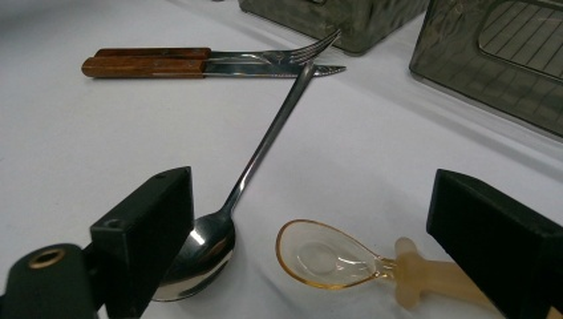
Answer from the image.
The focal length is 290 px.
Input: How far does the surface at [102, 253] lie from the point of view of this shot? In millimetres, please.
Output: 58 millimetres
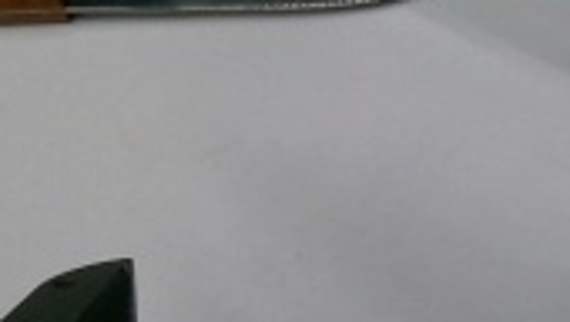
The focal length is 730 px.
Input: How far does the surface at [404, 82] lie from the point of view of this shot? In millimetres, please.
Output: 186 millimetres
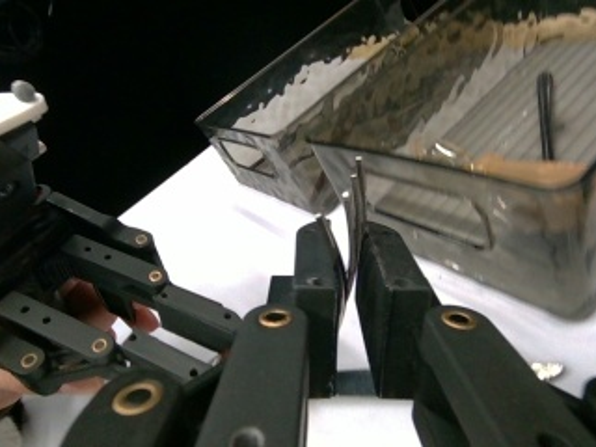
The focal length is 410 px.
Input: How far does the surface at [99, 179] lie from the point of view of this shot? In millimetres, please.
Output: 1056 millimetres
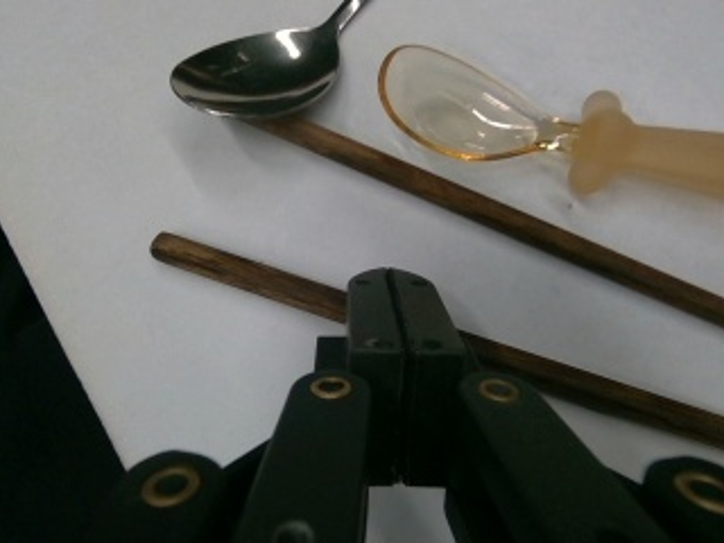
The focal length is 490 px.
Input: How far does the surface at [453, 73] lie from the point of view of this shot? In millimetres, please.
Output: 138 millimetres
